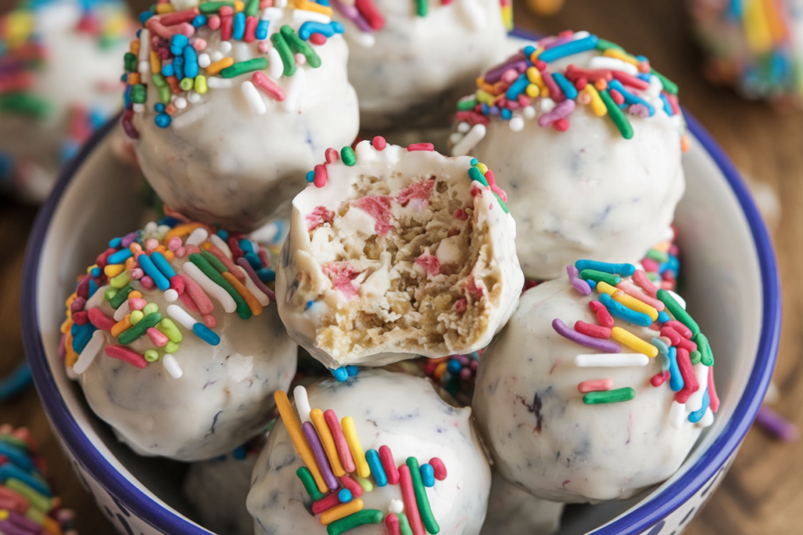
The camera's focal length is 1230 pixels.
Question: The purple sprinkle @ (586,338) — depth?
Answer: 19.2 cm

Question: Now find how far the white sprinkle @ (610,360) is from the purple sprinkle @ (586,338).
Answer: 0.5 cm

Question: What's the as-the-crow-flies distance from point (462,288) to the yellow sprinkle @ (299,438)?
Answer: 3.6 cm

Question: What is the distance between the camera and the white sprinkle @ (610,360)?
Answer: 18.9 cm

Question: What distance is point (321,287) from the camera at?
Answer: 18.3 cm

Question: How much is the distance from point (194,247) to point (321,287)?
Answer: 3.5 cm

